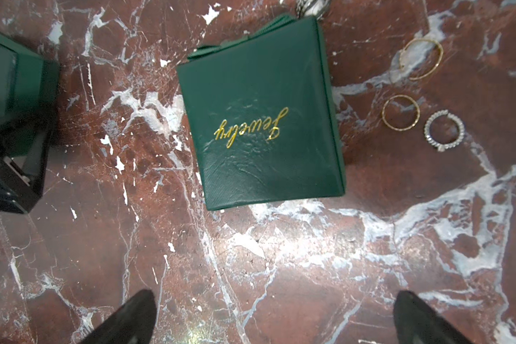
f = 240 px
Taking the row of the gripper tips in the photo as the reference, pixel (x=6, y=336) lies below it.
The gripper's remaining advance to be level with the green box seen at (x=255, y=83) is 69 millimeters.
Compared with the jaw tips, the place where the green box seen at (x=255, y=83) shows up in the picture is higher.
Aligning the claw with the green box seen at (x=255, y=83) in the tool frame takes 10 millimeters left and 65 millimeters up.
